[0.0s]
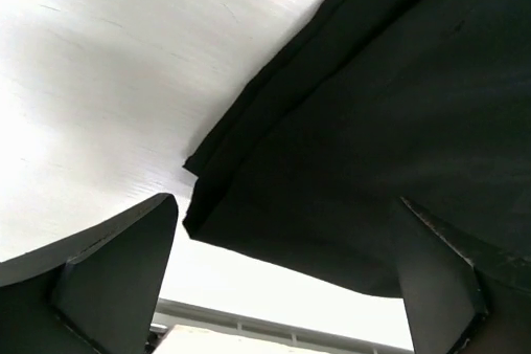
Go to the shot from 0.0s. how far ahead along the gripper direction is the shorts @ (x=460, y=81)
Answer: 5.9 centimeters
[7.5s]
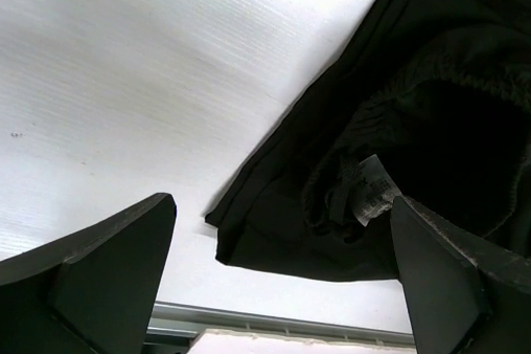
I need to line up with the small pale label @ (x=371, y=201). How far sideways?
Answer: right by 5.5 centimeters
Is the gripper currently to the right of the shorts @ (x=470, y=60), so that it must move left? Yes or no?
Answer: no
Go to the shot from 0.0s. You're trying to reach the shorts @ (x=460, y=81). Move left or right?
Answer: right
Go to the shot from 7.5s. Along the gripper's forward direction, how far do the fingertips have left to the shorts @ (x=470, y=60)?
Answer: 11.6 centimeters
